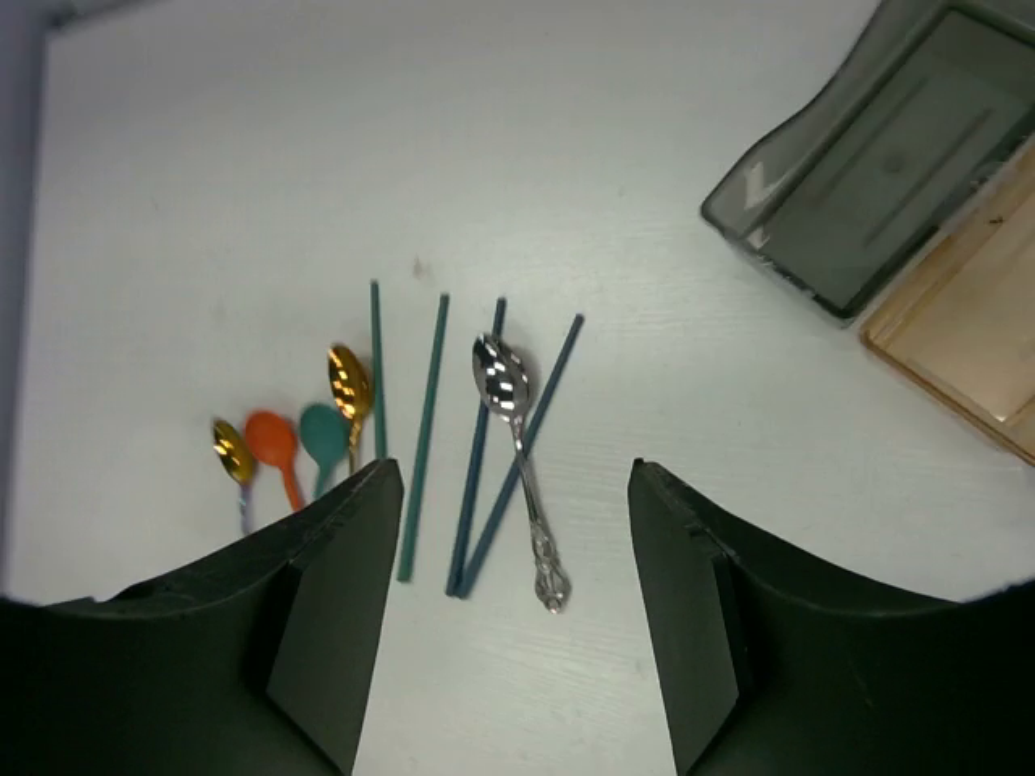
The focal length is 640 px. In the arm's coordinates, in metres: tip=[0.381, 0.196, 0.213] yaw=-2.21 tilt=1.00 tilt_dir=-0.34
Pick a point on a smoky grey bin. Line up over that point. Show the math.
Smoky grey bin: pixel (773, 191)
Where the gripper would land: (684, 453)
Offset right in the image ≈ 0.050 m
Offset up in the image ≈ 0.133 m
Image right, in the arm's axes = (cos(yaw), sin(yaw)) = (cos(-2.21), sin(-2.21)) = (-0.597, -0.803)
Image up, in the arm's axes = (-sin(yaw), cos(yaw)) = (0.803, -0.597)
Move = offset right × image right + offset up × image up = 0.050 × (-0.597, -0.803) + 0.133 × (0.803, -0.597) = (0.077, -0.120) m
Goal = tip + move = (0.381, 0.196) + (0.077, -0.120) = (0.458, 0.076) m
Length of the move = √(0.077² + (-0.120)²) = 0.143 m
Lined up before the move (within 0.02 m)? 0.143 ≥ 0.02, so no
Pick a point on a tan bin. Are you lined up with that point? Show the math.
Tan bin: pixel (971, 307)
Where the gripper would land: (684, 453)
Offset right in the image ≈ 0.130 m
Offset up in the image ≈ 0.066 m
Image right, in the arm's axes = (cos(yaw), sin(yaw)) = (cos(-2.21), sin(-2.21)) = (-0.597, -0.803)
Image up, in the arm's axes = (-sin(yaw), cos(yaw)) = (0.803, -0.597)
Move = offset right × image right + offset up × image up = 0.130 × (-0.597, -0.803) + 0.066 × (0.803, -0.597) = (-0.025, -0.144) m
Goal = tip + move = (0.381, 0.196) + (-0.025, -0.144) = (0.356, 0.052) m
Length of the move = √((-0.025)² + (-0.144)²) = 0.146 m
Lined up (within 0.02 m)? 0.146 ≥ 0.02, so no
